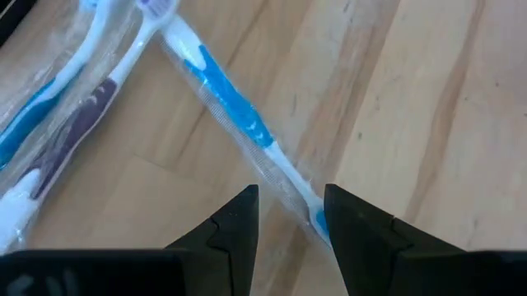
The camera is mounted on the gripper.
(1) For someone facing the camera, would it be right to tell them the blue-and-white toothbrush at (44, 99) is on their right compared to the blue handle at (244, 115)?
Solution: Yes
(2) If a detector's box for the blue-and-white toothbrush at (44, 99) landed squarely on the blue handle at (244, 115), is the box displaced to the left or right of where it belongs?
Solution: Right
